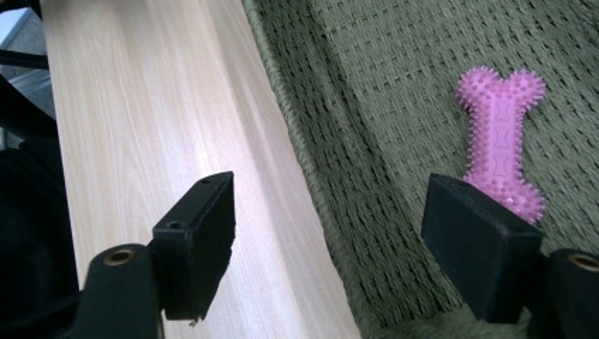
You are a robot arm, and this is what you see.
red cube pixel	Red cube not found
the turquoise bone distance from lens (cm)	No turquoise bone visible
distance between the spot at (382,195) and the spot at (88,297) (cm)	22
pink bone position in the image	(503,141)
